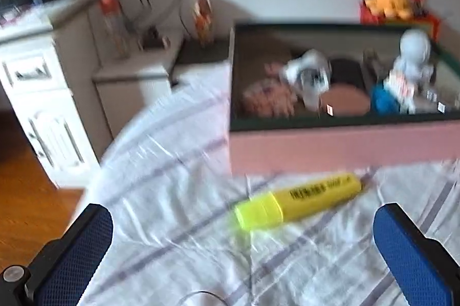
[INFO] measured depth of the box at x=308, y=141: 10 inches
[INFO] the yellow highlighter width across: 1 inch
[INFO] the yellow highlighter at x=266, y=211 to the box at x=308, y=141 dist: 3 inches
